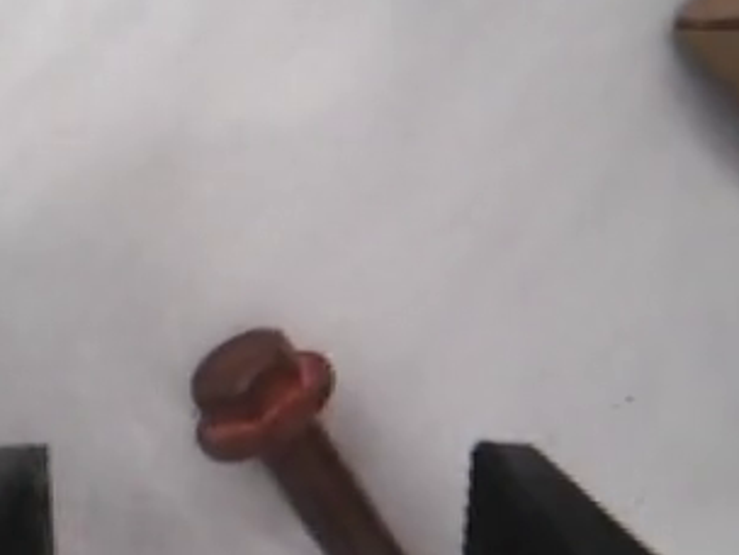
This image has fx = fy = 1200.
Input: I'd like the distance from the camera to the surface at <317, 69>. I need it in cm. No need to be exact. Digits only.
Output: 16
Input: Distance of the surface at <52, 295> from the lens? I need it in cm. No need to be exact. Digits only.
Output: 16
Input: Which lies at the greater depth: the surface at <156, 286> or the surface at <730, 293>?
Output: surface at <730, 293>
